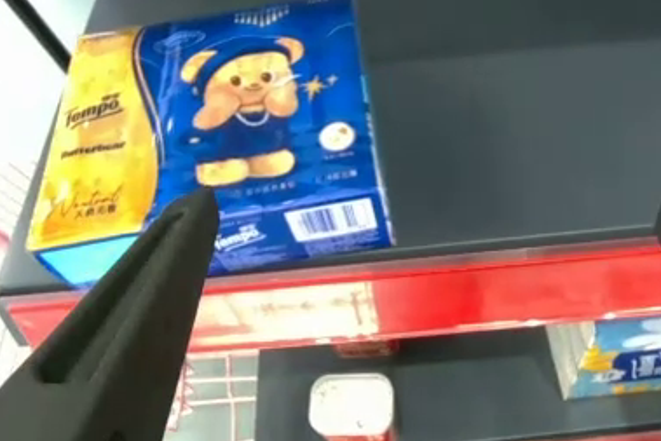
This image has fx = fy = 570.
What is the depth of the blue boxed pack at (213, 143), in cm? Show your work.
Real size ≈ 15.9 cm
Endpoints: (45, 171), (369, 119)
Apparent size = √((369 - 45)² + (171 - 119)²) = 328 px
Depth = focal length · real size / apparent size = 570 · 15.9 / 328 = 27.6 cm
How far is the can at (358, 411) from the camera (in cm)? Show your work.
Real size ≈ 8.6 cm
Endpoints: (309, 411), (393, 411)
Apparent size = 393 - 309 = 84 px
Depth = focal length · real size / apparent size = 570 · 8.6 / 84 = 58.4 cm
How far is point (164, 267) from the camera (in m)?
0.10
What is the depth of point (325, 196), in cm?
24.8
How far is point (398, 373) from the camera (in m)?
0.70
